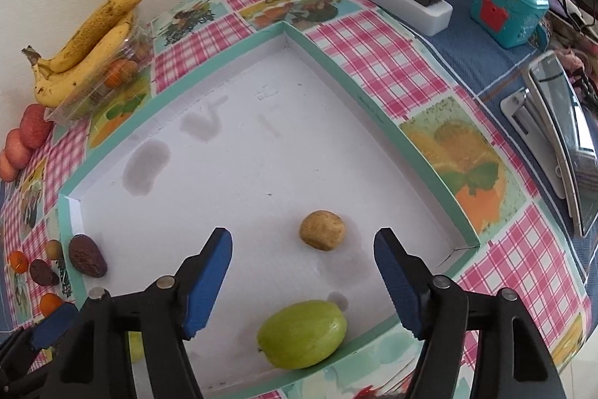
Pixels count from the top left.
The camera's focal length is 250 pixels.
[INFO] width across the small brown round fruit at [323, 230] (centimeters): 3
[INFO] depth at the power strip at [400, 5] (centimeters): 22
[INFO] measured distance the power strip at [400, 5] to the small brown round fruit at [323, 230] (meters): 0.25
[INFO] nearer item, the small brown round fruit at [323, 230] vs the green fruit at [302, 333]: green fruit
